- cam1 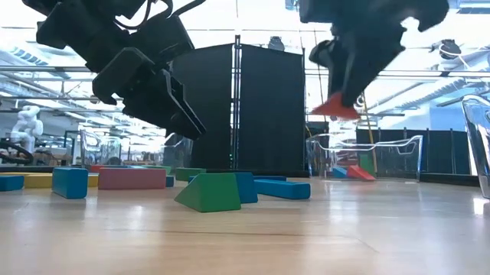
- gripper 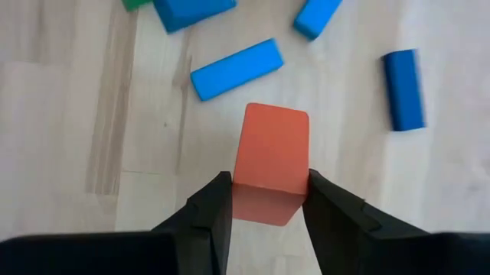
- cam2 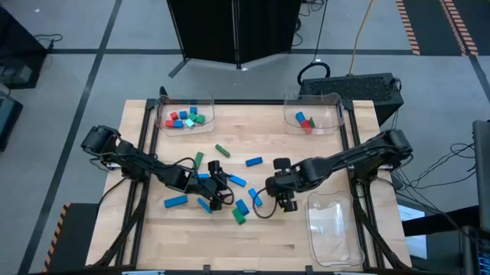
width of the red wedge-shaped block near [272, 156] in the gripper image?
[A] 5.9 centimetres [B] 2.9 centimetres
B
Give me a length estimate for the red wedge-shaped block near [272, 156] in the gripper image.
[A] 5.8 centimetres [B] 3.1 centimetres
A
